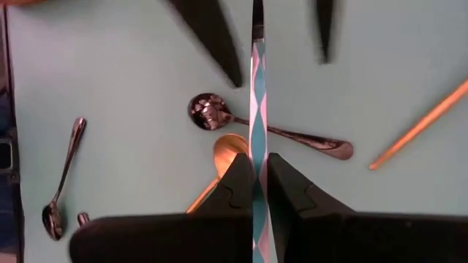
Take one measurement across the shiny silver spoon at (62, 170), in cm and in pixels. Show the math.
True size ≈ 15.3 cm
Edges: (49, 235), (73, 123)
Apparent size = √((73 − 49)² + (235 − 123)²) = 115 px
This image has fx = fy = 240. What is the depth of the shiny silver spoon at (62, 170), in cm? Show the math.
Distance = focal length × true size ÷ apparent size = 240 × 15.3 ÷ 115 = 31.9 cm
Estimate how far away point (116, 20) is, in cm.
30.2
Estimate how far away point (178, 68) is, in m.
0.270
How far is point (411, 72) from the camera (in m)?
0.199
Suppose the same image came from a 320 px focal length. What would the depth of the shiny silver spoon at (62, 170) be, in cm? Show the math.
Distance = focal length × true size ÷ apparent size = 320 × 15.3 ÷ 115 = 42.6 cm
